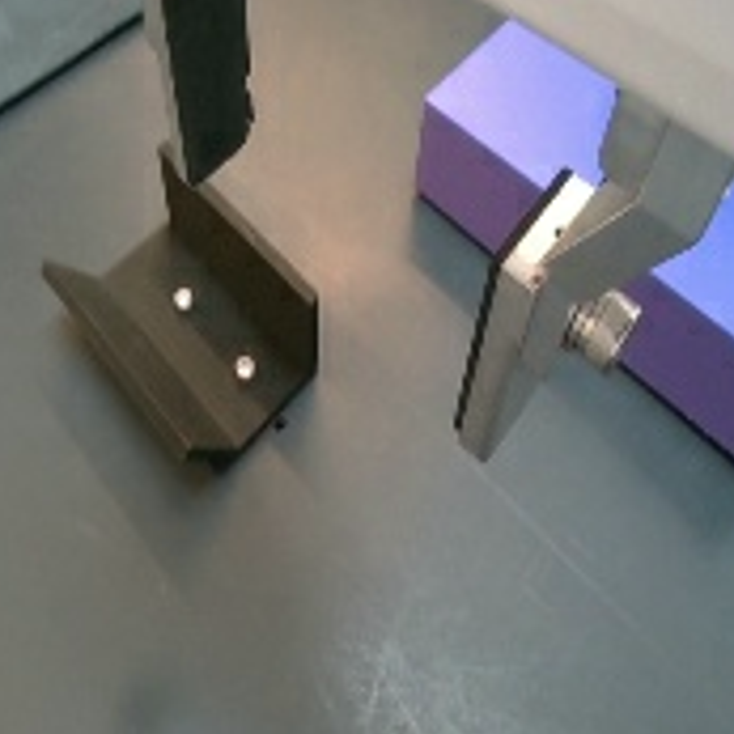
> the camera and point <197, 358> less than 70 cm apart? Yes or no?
yes
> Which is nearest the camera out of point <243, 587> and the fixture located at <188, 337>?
Looks like point <243, 587>.
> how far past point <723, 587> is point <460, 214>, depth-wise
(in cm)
It's 8.4 cm deeper.
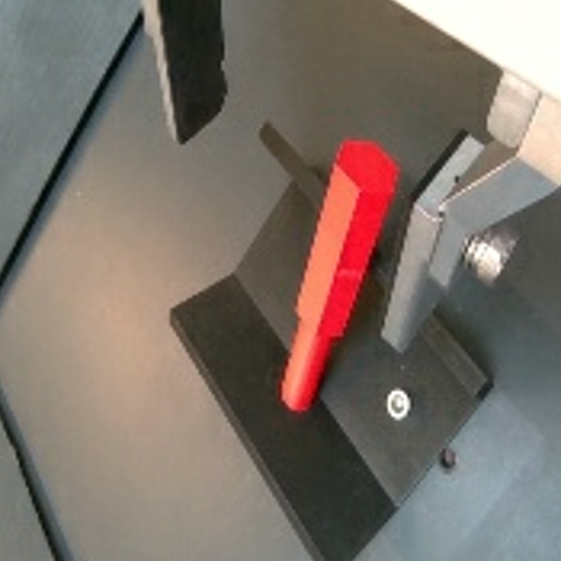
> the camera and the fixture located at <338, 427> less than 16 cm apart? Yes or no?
no
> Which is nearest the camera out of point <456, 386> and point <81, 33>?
Looks like point <456, 386>.
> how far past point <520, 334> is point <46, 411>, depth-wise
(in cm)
It's 11.2 cm deeper.
